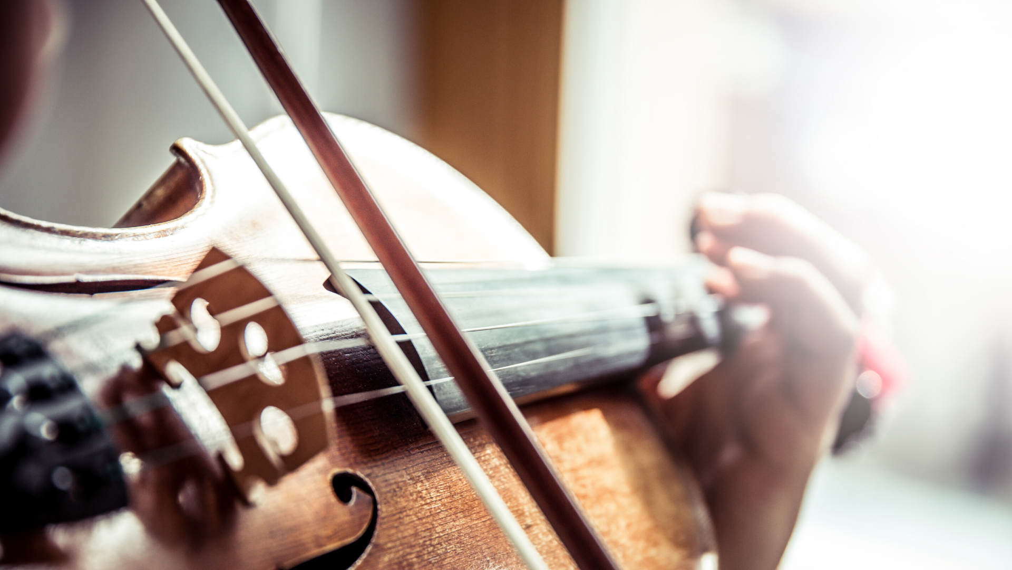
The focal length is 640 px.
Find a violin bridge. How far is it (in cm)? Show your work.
Pixel: (246, 370)
Opposite edges: (195, 271), (297, 467)
Apparent span = sqrt((297 - 195)**2 + (467 - 271)**2) = 221 px
Physical span ~ 3.8 cm
Depth = focal length * physical span / apparent span = 640 * 3.8 / 221 = 11.0 cm
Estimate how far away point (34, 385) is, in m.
0.092
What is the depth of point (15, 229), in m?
0.110
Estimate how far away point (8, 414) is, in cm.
9.1
